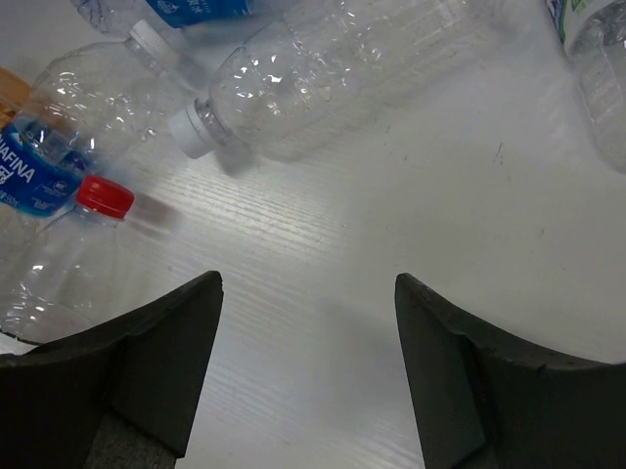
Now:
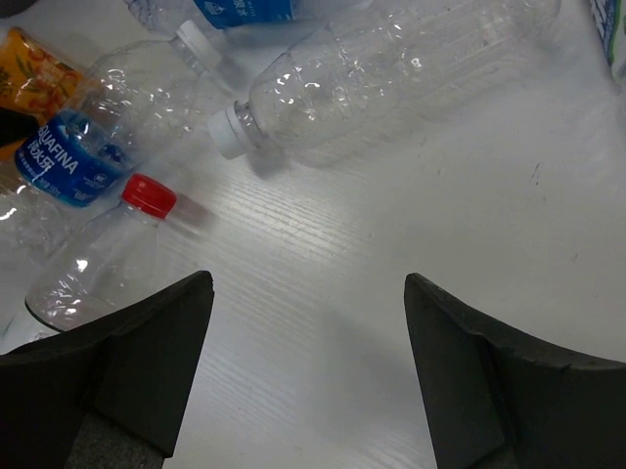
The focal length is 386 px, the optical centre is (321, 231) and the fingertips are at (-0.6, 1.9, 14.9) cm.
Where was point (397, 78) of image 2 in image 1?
[356, 66]
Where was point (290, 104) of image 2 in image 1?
[250, 98]
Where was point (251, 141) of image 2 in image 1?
[215, 138]
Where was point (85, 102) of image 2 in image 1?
[39, 108]
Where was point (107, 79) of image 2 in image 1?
[58, 83]
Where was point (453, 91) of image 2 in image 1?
[413, 76]
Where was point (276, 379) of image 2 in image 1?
[260, 377]
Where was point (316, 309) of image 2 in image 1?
[295, 304]
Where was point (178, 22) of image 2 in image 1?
[131, 23]
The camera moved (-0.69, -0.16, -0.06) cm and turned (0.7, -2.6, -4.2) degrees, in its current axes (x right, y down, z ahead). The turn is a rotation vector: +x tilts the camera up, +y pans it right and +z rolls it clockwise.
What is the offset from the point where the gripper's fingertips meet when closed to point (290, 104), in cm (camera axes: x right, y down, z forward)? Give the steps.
In image 1: (250, 98)
Lens distortion: small, but the parallax is too slight for a reliable depth
Depth ~ 23.5 cm
Right of the camera = (x - centre x) * depth / focal length = (290 - 321) * 23.5 / 386 = -1.9 cm
Down from the camera = (y - centre y) * depth / focal length = (104 - 231) * 23.5 / 386 = -7.7 cm
From the fingertips = (right, down, depth) - fingertips = (-1.9, -7.7, 23.5) - (-0.6, 1.9, 14.9) = (-1.3, -9.6, 8.6) cm
Between the fingers? no
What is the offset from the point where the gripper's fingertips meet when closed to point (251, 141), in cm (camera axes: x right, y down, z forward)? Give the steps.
In image 1: (215, 138)
Lens distortion: small, but the parallax is too slight for a reliable depth
Depth ~ 23.8 cm
Right of the camera = (x - centre x) * depth / focal length = (251 - 321) * 23.8 / 386 = -4.3 cm
Down from the camera = (y - centre y) * depth / focal length = (141 - 231) * 23.8 / 386 = -5.5 cm
From the fingertips = (right, down, depth) - fingertips = (-4.3, -5.5, 23.8) - (-0.6, 1.9, 14.9) = (-3.7, -7.4, 8.9) cm
Between the fingers? no
